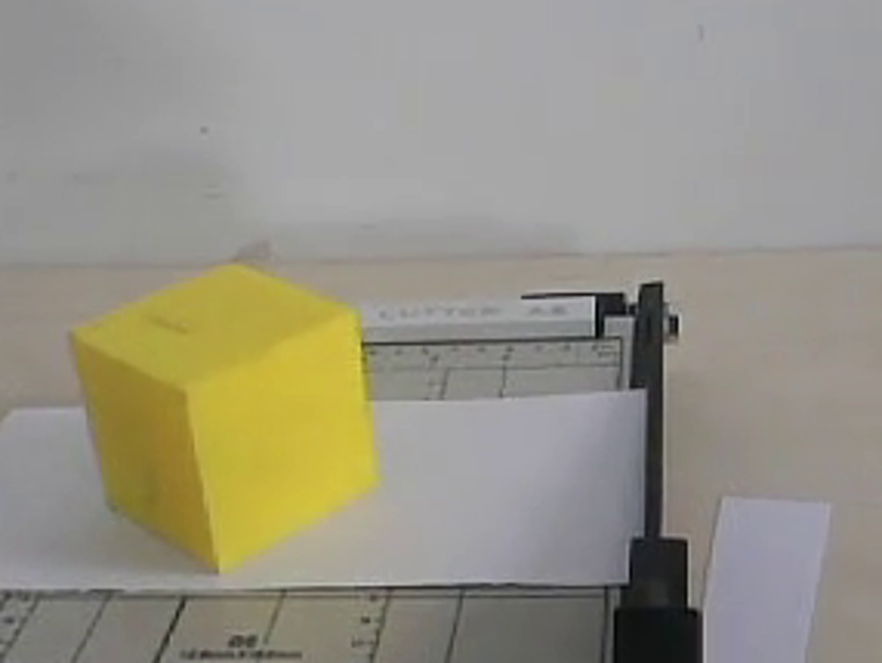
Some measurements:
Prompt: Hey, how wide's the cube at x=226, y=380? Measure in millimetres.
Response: 82 mm

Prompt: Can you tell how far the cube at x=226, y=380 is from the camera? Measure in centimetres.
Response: 41.0 cm

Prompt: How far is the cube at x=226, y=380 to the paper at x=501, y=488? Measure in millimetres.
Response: 94 mm

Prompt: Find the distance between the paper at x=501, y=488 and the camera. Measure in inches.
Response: 18.0 in

